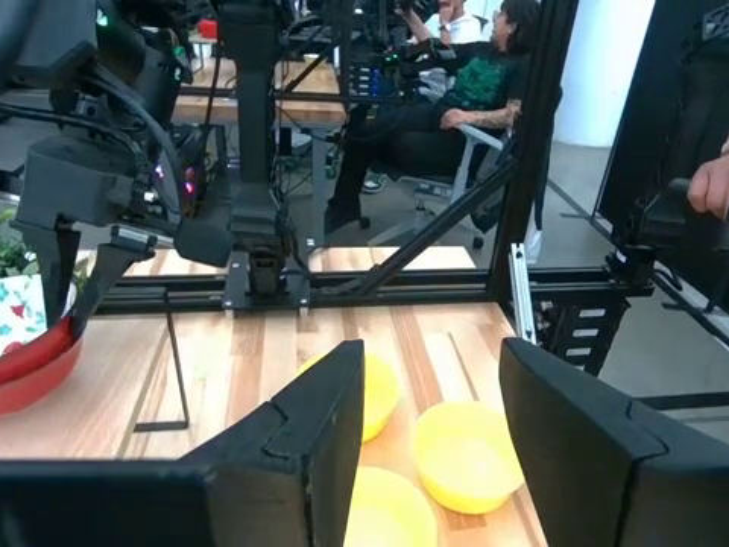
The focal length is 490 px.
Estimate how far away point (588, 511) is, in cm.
7.0
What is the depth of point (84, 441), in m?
0.34
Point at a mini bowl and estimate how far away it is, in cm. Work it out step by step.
Pixel: (471, 476)
Edge pixels: (448, 403), (482, 513)
Span in pixels = √((482 - 448)² + (513 - 403)²) = 115 px
Actual span ≈ 11.5 cm
Distance = focal length × actual span / span in pixels = 490 × 11.5 / 115 = 49.0 cm
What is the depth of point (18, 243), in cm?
59.3
